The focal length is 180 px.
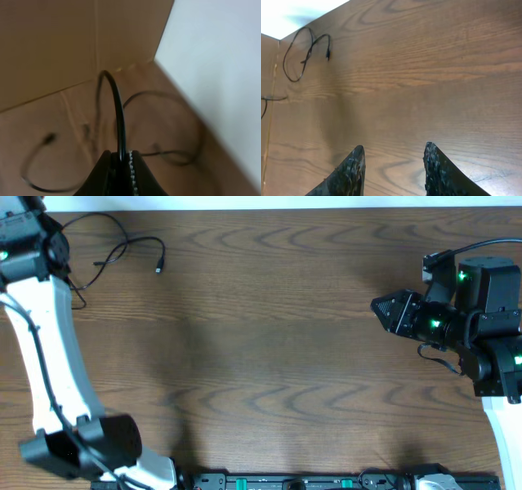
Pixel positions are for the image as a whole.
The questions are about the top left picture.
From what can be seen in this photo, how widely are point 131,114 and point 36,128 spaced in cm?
25.8

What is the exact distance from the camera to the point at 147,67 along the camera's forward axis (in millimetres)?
620

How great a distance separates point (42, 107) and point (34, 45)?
0.615ft

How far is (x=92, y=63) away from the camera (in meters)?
0.501

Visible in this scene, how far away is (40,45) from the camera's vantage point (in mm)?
370

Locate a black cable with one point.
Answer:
[119, 109]

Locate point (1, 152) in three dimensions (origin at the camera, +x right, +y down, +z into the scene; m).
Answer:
(-0.309, 0.131, 0.403)

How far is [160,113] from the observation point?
0.528 meters

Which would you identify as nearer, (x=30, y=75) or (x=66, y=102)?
(x=30, y=75)

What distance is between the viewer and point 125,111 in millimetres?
514

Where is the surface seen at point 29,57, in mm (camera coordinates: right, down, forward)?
(-224, -90, 379)

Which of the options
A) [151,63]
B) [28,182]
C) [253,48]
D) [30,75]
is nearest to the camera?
[253,48]

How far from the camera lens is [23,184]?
37.7cm

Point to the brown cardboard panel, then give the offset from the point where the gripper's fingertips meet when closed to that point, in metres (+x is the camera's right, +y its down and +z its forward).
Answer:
(16, 54), offset (-0.233, -0.125, 0.264)

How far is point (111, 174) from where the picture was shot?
0.076 metres

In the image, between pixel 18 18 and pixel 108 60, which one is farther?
pixel 108 60

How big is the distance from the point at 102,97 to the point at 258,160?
42.9 centimetres

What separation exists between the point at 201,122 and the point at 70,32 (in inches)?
17.01

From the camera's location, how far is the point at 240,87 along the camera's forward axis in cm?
40.9
